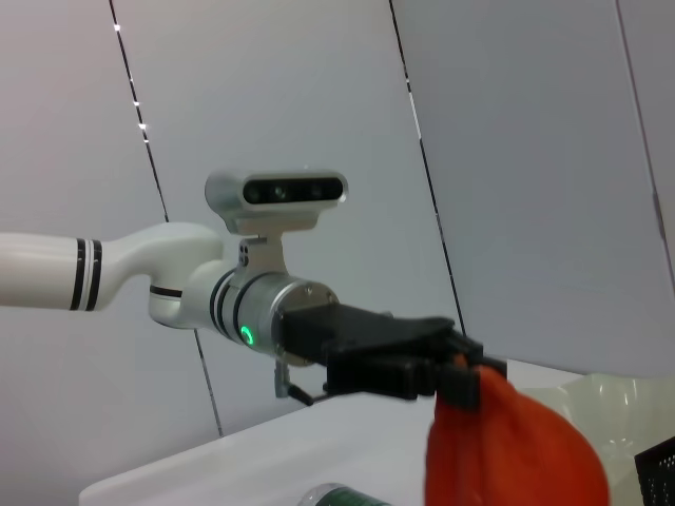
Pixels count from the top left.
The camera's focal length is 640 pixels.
Q1. the camera and point [550, 53] less than 20 inches apart?
[A] Yes [B] No
A1. B

Q2. Please tell me the depth of point [478, 103] as seen from the camera.
[A] 20.3 inches [B] 58.9 inches [C] 34.5 inches [D] 11.9 inches
A2. C

Q3. What's the range from the camera to point [386, 284]?
[A] 83.0 inches [B] 39.9 inches
A3. B

Q4. nearer the camera? point [416, 266] or point [30, 403]
[A] point [30, 403] [B] point [416, 266]
A4. A

Q5. Using depth, how far is point [386, 284] from point [253, 122]?
[A] 25.2 inches [B] 12.7 inches [C] 9.0 inches [D] 17.9 inches
A5. B

